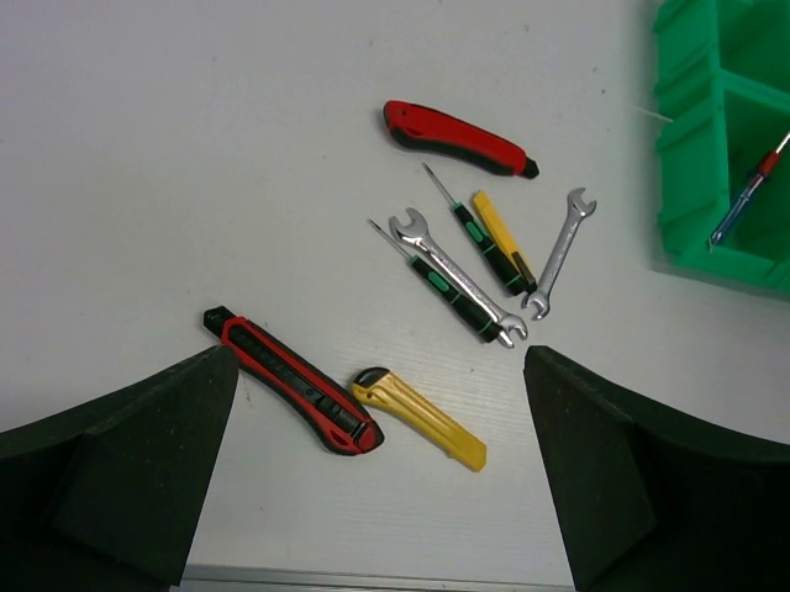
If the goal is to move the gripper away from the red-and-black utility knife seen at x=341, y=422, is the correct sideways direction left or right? right
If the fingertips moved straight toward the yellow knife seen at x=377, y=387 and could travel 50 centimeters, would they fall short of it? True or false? false
